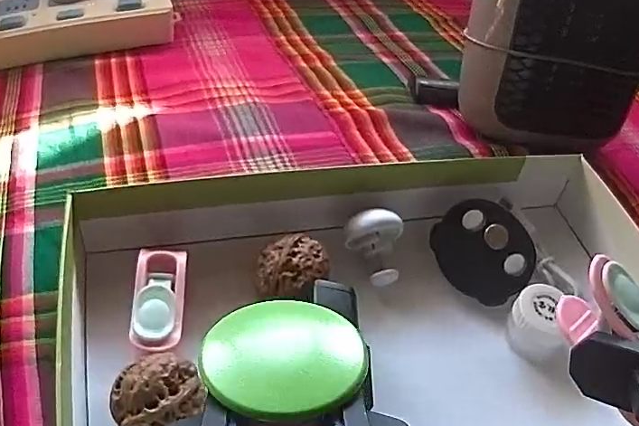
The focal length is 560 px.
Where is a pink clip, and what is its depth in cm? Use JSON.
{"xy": [156, 311], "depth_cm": 18.3}
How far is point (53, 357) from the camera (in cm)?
19.2
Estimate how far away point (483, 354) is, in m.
0.208
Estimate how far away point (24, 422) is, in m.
0.174
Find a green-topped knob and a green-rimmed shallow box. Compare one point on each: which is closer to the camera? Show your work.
Green-topped knob: at (282, 360), depth ≈ 10.6 cm
Green-rimmed shallow box: at (503, 421), depth ≈ 18.8 cm
Compare the depths: 10.6 < 18.8
Closer to the camera: green-topped knob
